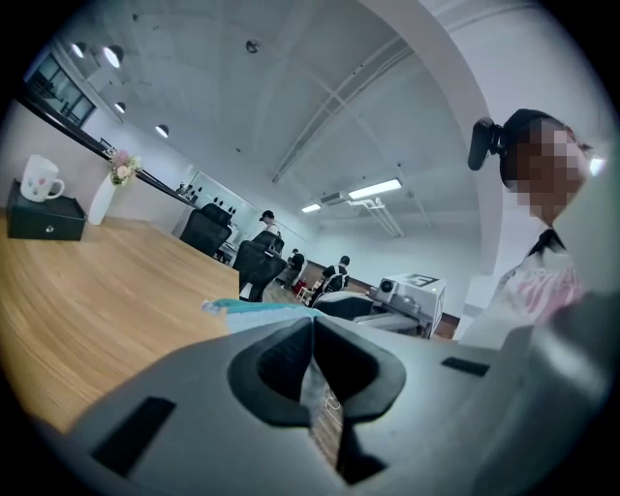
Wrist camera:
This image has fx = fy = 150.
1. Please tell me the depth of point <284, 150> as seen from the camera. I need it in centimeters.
approximately 369.5 cm
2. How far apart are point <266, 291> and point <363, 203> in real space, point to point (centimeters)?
approximately 314.7 cm
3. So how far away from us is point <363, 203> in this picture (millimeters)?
approximately 2859 mm
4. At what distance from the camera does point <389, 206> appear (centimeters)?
approximately 315.8 cm
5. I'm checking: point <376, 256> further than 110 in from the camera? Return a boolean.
true
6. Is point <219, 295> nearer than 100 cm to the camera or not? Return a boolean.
true
